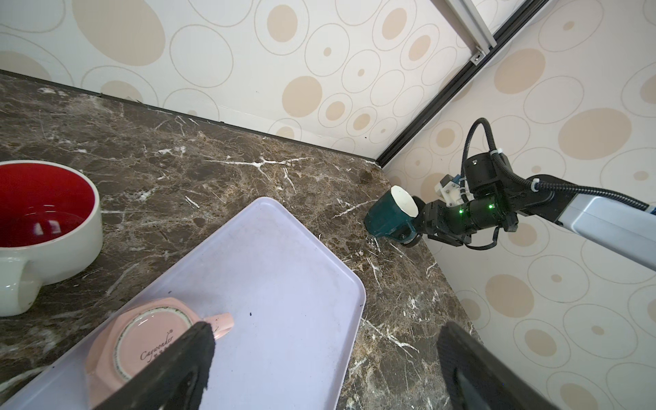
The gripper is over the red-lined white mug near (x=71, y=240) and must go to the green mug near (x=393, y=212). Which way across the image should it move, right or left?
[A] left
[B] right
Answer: [B]
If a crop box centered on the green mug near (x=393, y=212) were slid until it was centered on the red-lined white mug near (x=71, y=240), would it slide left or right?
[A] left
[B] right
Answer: [A]
